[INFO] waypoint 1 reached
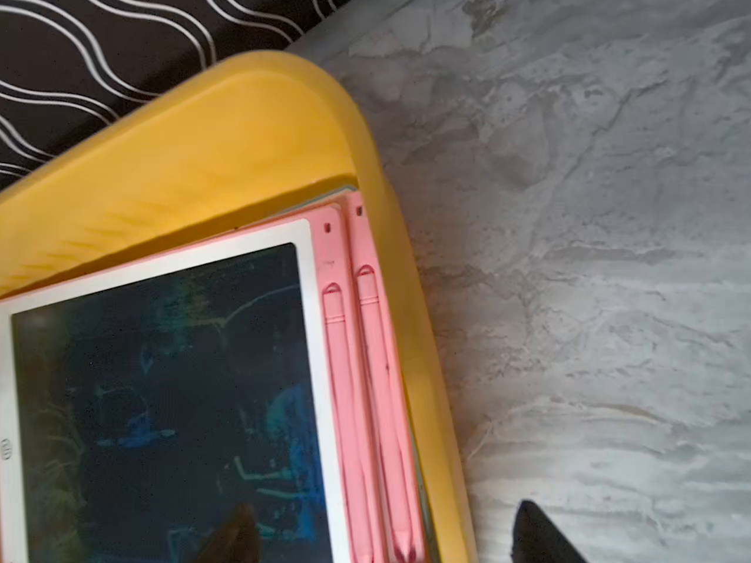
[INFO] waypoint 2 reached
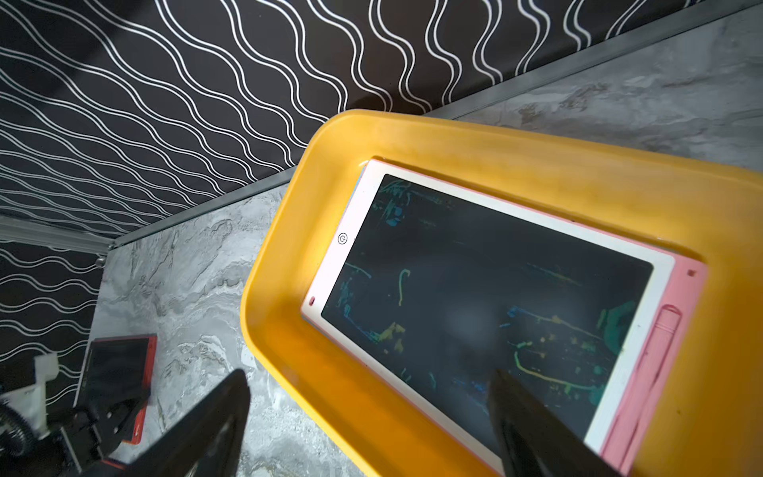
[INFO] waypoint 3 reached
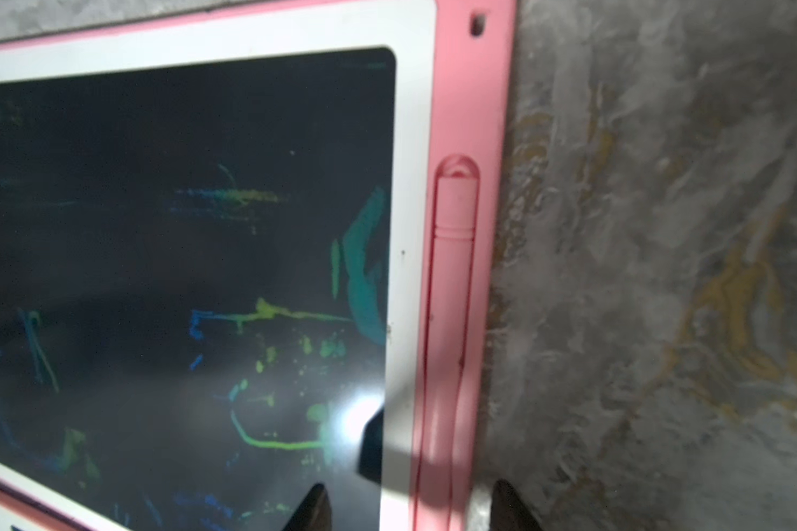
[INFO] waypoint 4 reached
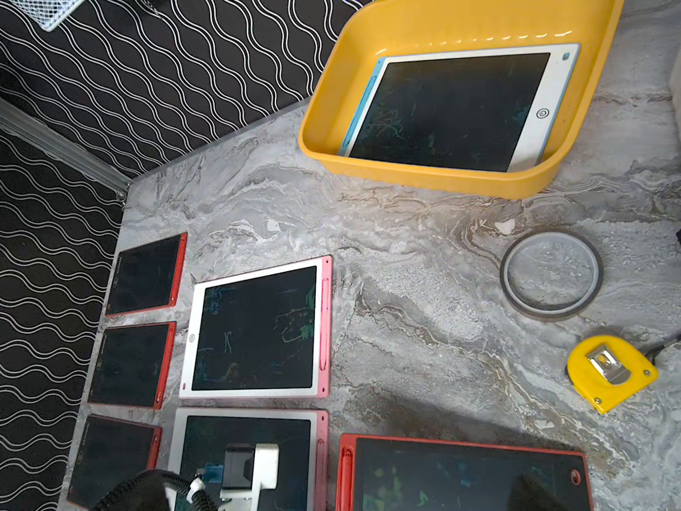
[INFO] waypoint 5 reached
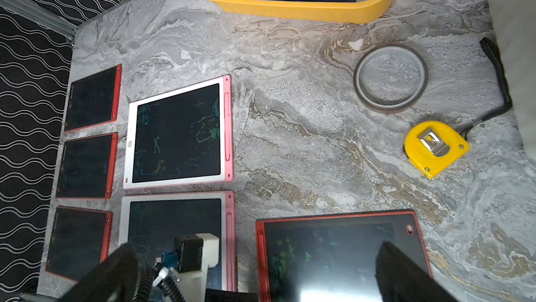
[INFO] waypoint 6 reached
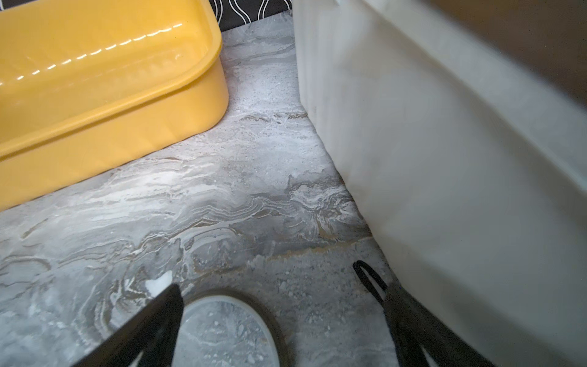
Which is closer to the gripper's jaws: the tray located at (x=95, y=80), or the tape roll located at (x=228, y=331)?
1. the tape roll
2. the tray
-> 1.
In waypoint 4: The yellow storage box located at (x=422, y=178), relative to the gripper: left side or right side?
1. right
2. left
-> 1.
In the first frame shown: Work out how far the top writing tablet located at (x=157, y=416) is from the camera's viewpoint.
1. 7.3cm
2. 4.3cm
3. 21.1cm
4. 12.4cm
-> 3.
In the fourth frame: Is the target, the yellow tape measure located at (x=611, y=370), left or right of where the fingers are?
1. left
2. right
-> 2.
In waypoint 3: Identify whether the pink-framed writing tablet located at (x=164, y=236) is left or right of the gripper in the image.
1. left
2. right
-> 1.
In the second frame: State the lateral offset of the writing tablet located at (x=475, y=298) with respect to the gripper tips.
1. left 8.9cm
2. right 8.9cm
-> 2.
